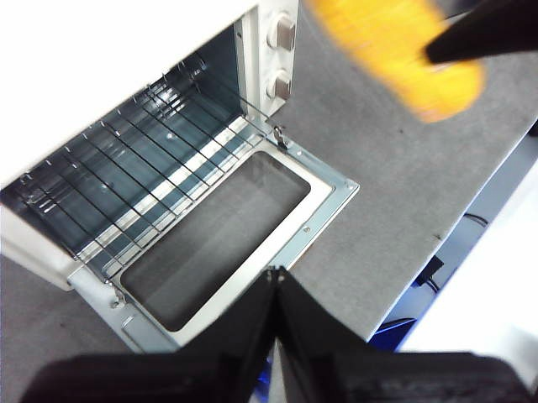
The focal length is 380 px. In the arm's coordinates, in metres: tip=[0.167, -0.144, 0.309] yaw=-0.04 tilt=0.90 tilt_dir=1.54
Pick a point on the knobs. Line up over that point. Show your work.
Knobs: pixel (283, 86)
Spot straight below the gripper: (280, 387)
Offset right in the image ≈ 0.008 m
Offset up in the image ≈ 0.323 m
Image right, in the arm's axes = (cos(yaw), sin(yaw)) = (cos(-0.04), sin(-0.04)) = (0.999, -0.040)
Image up, in the arm's axes = (-sin(yaw), cos(yaw)) = (0.040, 0.999)
Move = offset right × image right + offset up × image up = 0.008 × (0.999, -0.040) + 0.323 × (0.040, 0.999) = (0.021, 0.322) m
Goal = tip + move = (0.167, -0.144) + (0.021, 0.322) = (0.188, 0.178) m
Distance to move = √(0.021² + 0.322²) = 0.323 m
Lined up already (within 0.02 m)? 0.323 ≥ 0.02, so no
